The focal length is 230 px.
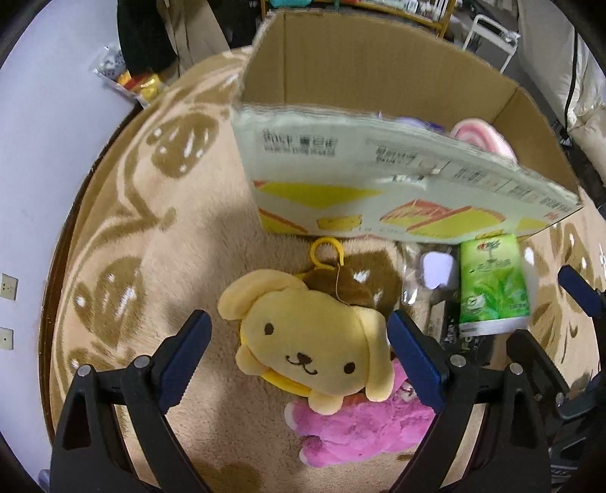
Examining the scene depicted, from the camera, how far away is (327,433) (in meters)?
0.11

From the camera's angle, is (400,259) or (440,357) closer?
(440,357)

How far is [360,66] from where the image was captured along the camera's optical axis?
0.15 m

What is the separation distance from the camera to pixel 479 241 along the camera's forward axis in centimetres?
14.7

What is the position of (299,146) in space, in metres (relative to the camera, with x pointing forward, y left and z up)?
(0.076, 0.000, 0.035)

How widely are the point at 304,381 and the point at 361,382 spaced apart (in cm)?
3.1

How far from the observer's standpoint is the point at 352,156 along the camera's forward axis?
0.262 feet

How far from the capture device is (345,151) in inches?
3.03

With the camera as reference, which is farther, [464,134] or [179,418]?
[464,134]

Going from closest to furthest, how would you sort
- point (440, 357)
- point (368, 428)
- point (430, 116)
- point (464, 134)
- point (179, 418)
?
point (440, 357)
point (368, 428)
point (179, 418)
point (464, 134)
point (430, 116)

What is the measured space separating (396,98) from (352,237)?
151mm

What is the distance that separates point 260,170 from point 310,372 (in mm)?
101

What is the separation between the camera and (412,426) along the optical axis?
9.8cm

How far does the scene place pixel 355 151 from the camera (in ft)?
0.25

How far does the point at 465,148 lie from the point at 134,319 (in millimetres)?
241

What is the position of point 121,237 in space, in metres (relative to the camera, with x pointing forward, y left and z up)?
(0.184, 0.179, 0.010)

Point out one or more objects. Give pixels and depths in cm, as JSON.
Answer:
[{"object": "pink plush", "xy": [360, 429], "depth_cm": 10.0}, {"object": "small white packet", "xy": [436, 269], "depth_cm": 15.8}, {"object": "yellow dog plush", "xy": [307, 341], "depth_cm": 11.3}]

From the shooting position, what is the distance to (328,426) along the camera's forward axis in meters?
0.11
